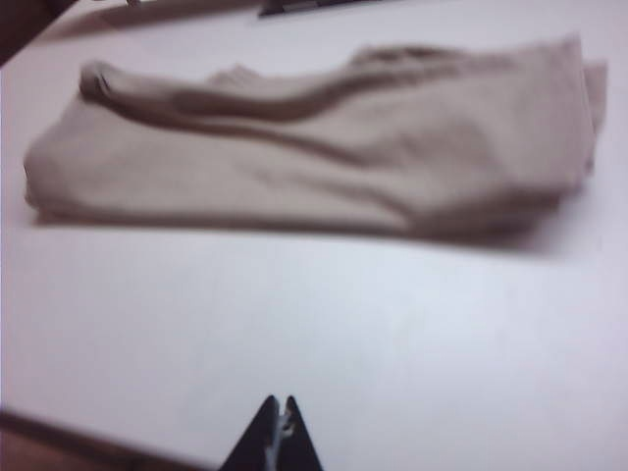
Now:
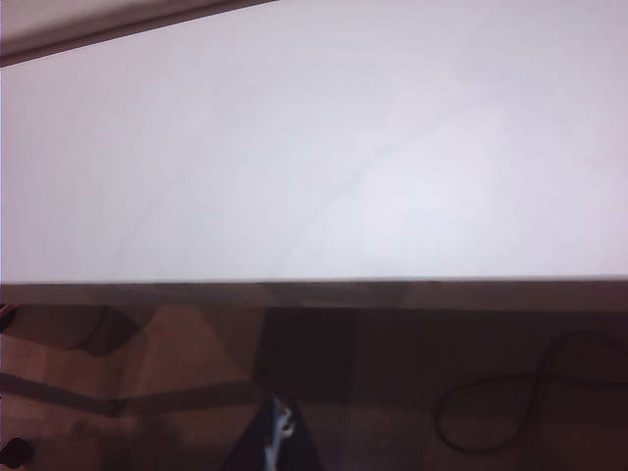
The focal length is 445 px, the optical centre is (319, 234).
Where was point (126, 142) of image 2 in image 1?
[253, 347]
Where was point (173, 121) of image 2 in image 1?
[291, 337]
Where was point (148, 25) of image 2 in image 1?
[271, 232]
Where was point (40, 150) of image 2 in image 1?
[181, 331]
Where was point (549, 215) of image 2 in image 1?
out of view
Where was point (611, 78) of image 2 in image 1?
out of view
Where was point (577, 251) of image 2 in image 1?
out of view
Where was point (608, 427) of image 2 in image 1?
out of view
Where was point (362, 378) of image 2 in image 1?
out of view
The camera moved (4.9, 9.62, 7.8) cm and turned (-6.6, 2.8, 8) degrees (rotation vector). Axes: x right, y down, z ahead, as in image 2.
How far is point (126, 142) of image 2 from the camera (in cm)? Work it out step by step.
In image 1: (253, 347)
Lens distortion: small
With the camera's turn undone = (253, 347) rotated by (6.6, -2.8, -8) degrees = (245, 304)
Shift in y = 304 - 142 = 162 px
Pixels from centre = 304 - 234 = 70 px
Depth = (focal length * move down - pixels from centre * move ahead) / shift = (445 * 9.62 - 70 * 7.8) / 162 = (4280.9 - 546) / 162 = 3734.9 / 162 = 23.1 cm
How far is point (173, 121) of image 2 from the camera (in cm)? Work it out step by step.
In image 1: (291, 337)
Lens distortion: small
With the camera's turn undone = (291, 337) rotated by (6.6, -2.8, -8) degrees = (281, 289)
Shift in y = 289 - 121 = 168 px
Pixels from centre = 289 - 234 = 55 px
Depth = (focal length * move down - pixels from centre * move ahead) / shift = (445 * 9.62 - 55 * 7.8) / 168 = (4280.9 - 429) / 168 = 3851.9 / 168 = 22.9 cm
